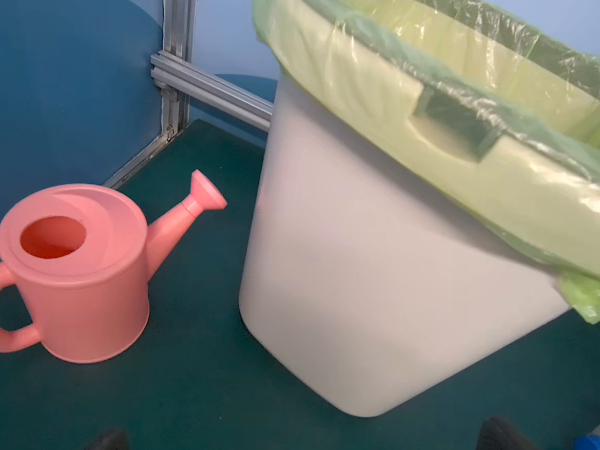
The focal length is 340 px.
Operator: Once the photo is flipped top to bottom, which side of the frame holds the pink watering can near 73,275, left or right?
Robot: left
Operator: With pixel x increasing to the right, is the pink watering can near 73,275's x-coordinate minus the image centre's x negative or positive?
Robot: negative
